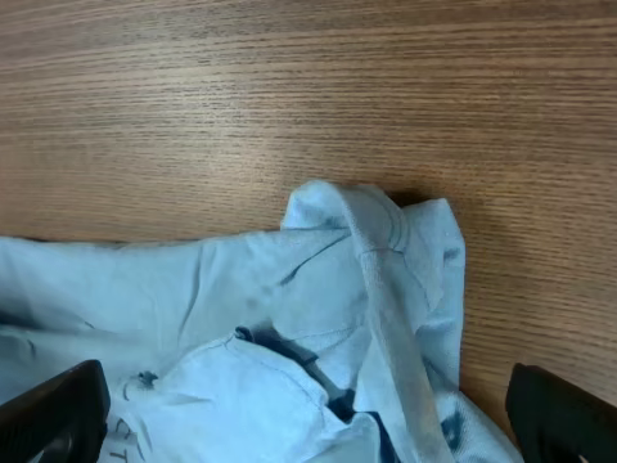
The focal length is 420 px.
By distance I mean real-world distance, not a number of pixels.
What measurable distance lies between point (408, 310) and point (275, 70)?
11.8cm

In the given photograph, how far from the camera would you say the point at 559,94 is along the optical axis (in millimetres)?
147

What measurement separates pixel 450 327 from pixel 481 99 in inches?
3.63

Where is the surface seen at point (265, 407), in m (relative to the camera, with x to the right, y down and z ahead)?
(-0.021, 0.086, 0.204)

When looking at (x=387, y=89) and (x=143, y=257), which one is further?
(x=143, y=257)

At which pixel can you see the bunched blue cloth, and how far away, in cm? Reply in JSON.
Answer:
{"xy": [295, 296], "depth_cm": 19.4}

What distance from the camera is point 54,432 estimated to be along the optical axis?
0.249 ft

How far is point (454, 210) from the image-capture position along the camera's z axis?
170 millimetres

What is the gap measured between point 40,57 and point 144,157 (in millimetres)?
89

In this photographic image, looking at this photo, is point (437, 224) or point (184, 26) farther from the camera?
point (184, 26)

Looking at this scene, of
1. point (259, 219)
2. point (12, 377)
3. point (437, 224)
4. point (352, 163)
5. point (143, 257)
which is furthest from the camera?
point (12, 377)

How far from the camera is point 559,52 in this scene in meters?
0.145

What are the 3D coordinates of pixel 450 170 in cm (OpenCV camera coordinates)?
(5.7, -2.5, 16.7)

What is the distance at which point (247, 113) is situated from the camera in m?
0.196

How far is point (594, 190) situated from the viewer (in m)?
0.149

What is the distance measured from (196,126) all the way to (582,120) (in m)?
0.167

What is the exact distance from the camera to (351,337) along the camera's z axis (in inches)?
7.39

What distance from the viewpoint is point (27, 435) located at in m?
0.069
